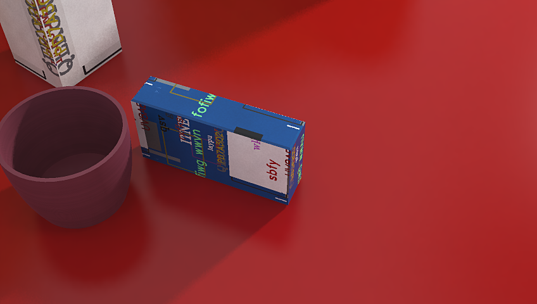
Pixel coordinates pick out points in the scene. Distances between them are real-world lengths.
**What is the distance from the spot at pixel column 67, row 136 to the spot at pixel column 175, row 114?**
approx. 6 cm

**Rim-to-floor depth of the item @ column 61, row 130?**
approx. 4 cm

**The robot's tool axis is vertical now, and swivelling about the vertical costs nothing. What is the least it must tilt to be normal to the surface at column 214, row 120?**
approx. 1°

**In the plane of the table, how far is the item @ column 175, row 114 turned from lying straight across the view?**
approx. 22°

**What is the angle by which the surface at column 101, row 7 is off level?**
approx. 90°

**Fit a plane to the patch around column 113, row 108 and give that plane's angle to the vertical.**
approx. 1°

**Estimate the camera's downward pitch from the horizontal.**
approx. 49°

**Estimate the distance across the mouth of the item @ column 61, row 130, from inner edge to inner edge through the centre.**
approx. 5 cm

